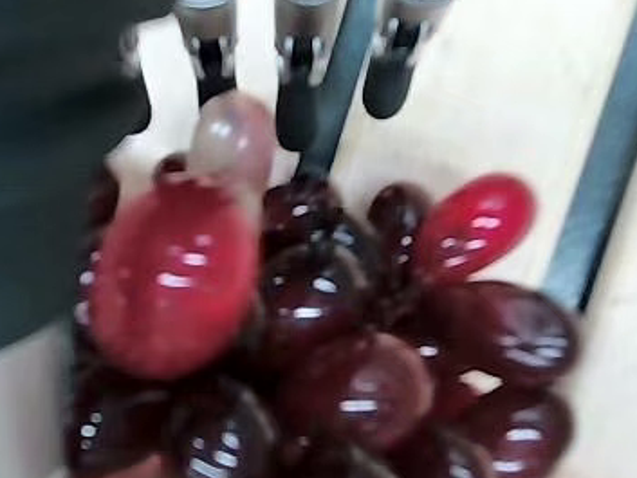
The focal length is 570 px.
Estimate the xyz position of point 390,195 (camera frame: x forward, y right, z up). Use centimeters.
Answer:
(15.9, 1.9, 1.2)

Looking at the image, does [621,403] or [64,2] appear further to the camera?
[621,403]

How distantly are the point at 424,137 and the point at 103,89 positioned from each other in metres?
0.152

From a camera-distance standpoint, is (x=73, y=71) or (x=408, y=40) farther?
(x=408, y=40)

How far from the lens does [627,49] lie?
188mm

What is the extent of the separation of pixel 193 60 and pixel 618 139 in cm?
12.7

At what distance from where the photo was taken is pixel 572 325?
0.133 meters

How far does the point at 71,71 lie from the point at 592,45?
7.00 inches

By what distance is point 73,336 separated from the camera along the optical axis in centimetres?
10.0

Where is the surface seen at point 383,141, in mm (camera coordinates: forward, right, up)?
(198, 21, 32)

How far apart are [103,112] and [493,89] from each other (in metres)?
0.160

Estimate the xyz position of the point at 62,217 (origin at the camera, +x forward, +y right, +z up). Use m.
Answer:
(0.057, -0.027, 0.002)

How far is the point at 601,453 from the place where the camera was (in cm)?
18.0

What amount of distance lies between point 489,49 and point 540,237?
6.1 cm

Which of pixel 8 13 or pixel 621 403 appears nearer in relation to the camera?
pixel 8 13

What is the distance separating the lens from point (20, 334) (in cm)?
5.9

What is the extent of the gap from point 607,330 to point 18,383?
0.169 m

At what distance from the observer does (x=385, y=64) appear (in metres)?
0.146

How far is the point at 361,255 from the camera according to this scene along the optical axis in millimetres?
142

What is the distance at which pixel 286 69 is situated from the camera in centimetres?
15.5

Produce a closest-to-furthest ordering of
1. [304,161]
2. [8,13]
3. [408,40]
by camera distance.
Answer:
[8,13], [408,40], [304,161]

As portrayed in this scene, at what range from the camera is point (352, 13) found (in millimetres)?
199

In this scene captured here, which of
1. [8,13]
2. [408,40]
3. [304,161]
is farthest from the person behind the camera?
[304,161]
